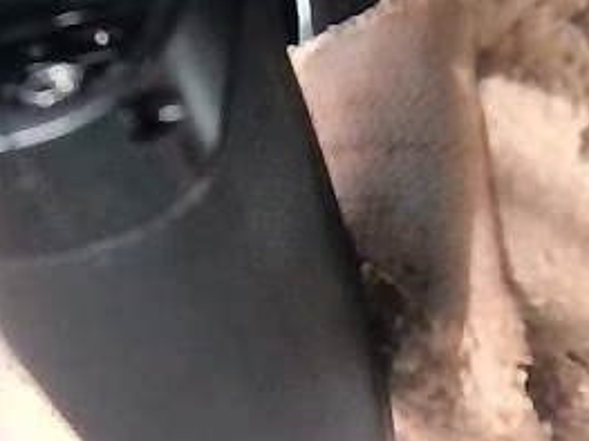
The distance between the lens and the point at (581,222) is 6.1 centimeters.
The distance between the lens and the point at (547,30) is 6.0 centimeters.
The distance between the lens and the point at (265,27) is 6.3 centimeters.
The distance between the lens and the point at (63,395) is 7.1 centimeters.
